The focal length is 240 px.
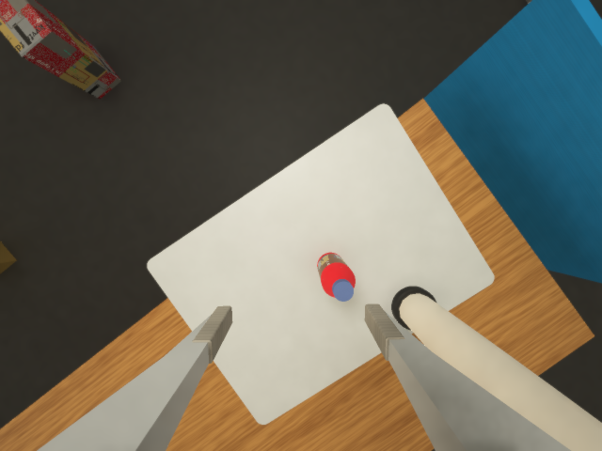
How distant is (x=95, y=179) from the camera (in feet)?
4.00

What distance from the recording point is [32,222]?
1.24 m

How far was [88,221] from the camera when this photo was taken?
123.5 centimetres

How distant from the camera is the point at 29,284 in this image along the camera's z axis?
1.26 meters

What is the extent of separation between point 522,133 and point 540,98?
91mm

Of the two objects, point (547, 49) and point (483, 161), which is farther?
point (483, 161)

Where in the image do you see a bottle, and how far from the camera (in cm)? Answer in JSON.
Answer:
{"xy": [336, 276], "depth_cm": 37.3}

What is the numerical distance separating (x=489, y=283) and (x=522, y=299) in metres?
0.08

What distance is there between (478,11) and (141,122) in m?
1.73

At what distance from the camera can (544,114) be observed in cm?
46.8

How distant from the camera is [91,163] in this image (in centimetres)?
121.4

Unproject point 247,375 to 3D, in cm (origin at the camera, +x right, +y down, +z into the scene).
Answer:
(-11.6, 32.8, 52.7)

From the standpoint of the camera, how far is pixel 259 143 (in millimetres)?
1204

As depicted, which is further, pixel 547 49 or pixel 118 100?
pixel 118 100

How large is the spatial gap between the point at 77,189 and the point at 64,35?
66.3 cm

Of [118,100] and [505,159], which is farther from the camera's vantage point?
[118,100]

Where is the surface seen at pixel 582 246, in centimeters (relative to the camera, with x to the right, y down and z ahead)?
(68.7, 5.2, 58.7)

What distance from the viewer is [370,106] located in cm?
119.0
